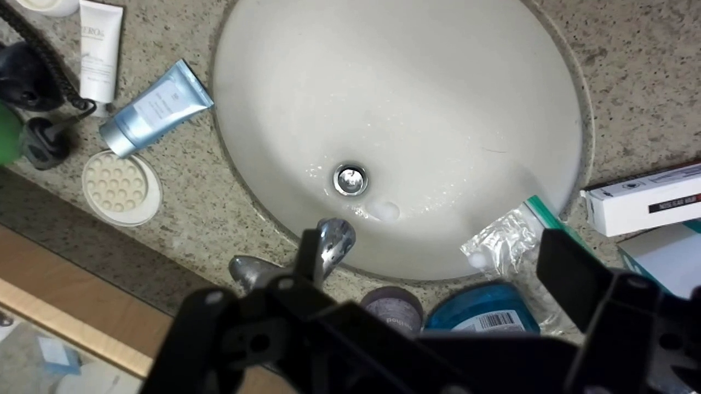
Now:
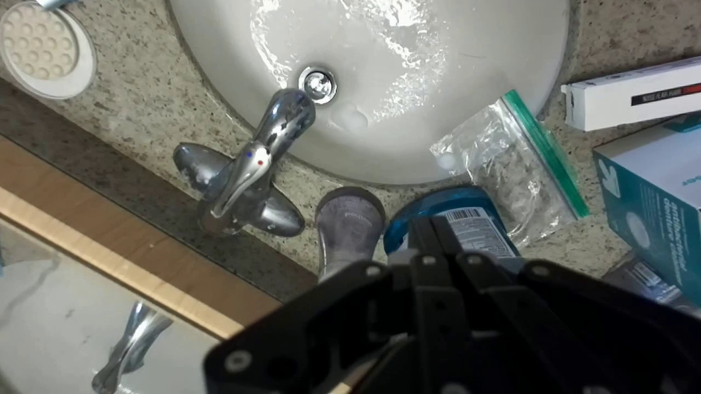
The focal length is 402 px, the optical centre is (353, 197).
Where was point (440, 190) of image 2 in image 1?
[473, 287]
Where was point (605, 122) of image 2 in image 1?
[625, 228]
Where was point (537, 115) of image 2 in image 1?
[560, 214]
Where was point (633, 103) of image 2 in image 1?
[650, 210]
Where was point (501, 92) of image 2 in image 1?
[525, 195]
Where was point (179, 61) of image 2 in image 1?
[232, 188]
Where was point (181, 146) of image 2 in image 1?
[235, 259]
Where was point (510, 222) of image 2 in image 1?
[543, 312]
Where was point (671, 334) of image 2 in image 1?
on the gripper
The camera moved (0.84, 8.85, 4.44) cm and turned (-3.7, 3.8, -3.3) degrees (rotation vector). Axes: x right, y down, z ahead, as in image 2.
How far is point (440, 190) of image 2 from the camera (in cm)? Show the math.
In image 1: (473, 287)
Lens distortion: small
With the camera's turn undone = (473, 287) rotated by (3.7, -3.8, 3.3) degrees = (439, 265)
Parallax in y = 265 - 190 = 75 px
Pixels from centre = 265 - 197 = 68 px
Depth = (focal length * move down - pixels from centre * move ahead) / parallax = (402 * 8.85 - 68 * 4.44) / 75 = (3557.7 - 301.92) / 75 = 3255.78 / 75 = 43.4 cm
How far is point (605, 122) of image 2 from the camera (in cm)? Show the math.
In image 1: (625, 228)
Lens distortion: small
With the camera's turn undone = (625, 228) rotated by (3.7, -3.8, 3.3) degrees = (585, 215)
Parallax in y = 215 - 122 = 93 px
Pixels from centre = 215 - 197 = 18 px
Depth = (focal length * move down - pixels from centre * move ahead) / parallax = (402 * 8.85 - 18 * 4.44) / 93 = (3557.7 - 79.92) / 93 = 3477.78 / 93 = 37.4 cm
